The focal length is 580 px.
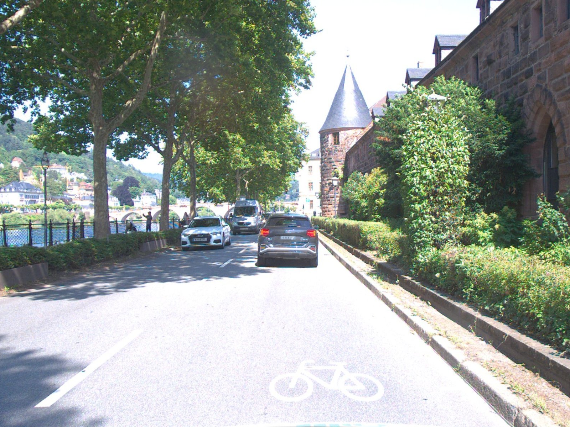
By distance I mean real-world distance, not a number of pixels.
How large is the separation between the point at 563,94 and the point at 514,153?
8.00 ft

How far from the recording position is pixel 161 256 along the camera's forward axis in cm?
2282

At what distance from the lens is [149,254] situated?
23.0 metres

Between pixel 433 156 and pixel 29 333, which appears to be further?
pixel 433 156

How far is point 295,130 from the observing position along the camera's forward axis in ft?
249

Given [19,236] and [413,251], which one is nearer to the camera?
[413,251]

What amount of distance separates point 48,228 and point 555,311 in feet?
90.4

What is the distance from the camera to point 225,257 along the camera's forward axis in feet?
66.8

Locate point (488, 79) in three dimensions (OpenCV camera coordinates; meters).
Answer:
(8.57, -5.38, 23.87)

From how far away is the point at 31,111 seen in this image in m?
31.9

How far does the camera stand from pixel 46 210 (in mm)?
23335

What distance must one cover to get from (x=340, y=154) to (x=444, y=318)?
66.8 m

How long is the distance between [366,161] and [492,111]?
38.2 metres

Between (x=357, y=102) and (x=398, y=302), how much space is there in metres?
68.1

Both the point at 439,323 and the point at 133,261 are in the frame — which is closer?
the point at 439,323

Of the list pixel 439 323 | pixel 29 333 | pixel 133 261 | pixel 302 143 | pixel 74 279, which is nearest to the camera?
pixel 439 323

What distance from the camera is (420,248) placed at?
10.5 metres

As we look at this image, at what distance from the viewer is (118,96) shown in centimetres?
3947

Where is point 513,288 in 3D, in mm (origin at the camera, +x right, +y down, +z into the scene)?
(2588, 816, 6427)

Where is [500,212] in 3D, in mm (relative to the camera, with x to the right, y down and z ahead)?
(7611, -21, 19978)

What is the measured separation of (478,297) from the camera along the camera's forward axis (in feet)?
24.4

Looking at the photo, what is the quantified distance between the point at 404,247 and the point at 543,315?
765cm

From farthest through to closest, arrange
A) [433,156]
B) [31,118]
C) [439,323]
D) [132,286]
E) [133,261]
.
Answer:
1. [31,118]
2. [133,261]
3. [132,286]
4. [433,156]
5. [439,323]
